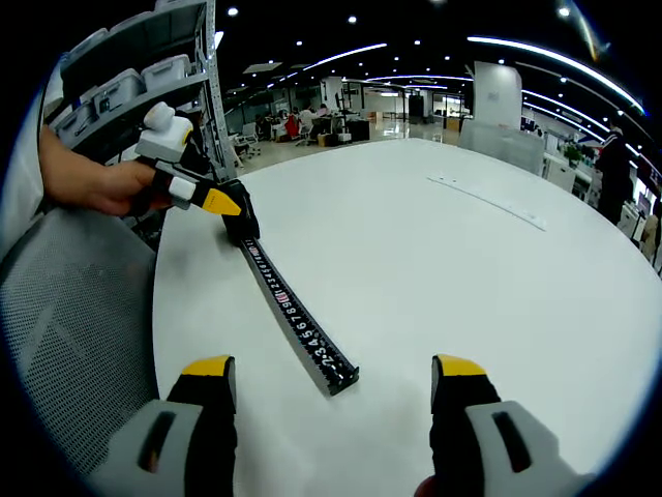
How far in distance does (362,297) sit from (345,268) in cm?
4.6

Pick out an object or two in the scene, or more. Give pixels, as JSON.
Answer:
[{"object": "grey mesh chair", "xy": [72, 312]}]

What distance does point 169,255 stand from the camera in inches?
11.89

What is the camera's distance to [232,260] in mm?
271

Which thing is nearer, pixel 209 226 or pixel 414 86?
pixel 209 226

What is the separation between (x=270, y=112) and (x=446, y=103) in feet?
16.138

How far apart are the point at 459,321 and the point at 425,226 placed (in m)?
0.162

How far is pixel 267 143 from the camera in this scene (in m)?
5.160

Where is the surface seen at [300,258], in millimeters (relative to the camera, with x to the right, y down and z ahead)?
(-42, 2, 262)

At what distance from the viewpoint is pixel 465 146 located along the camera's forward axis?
2.815 feet

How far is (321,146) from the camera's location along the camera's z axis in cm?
408.1

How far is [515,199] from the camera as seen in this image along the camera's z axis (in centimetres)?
36.9

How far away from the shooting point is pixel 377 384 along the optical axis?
13.8 cm

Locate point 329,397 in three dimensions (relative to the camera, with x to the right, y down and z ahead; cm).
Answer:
(-0.4, 10.0, 13.4)

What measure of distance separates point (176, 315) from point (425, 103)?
7109mm

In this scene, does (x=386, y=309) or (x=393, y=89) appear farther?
(x=393, y=89)

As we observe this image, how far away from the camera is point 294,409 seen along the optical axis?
126 mm

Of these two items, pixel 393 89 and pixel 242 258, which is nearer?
pixel 242 258
